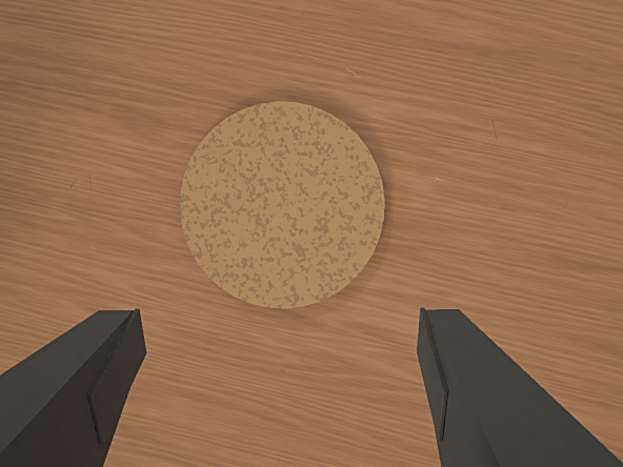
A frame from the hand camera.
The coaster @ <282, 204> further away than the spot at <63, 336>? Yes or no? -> Yes.
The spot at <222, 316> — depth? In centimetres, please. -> That's 26.8 centimetres.
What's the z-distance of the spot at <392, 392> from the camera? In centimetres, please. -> Looks like 25.8 centimetres.
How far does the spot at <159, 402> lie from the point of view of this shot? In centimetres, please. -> Looks like 27.3 centimetres.
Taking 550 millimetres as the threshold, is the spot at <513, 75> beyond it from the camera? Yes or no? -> No.
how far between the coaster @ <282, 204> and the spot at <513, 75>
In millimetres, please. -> Around 120 millimetres, point to point.
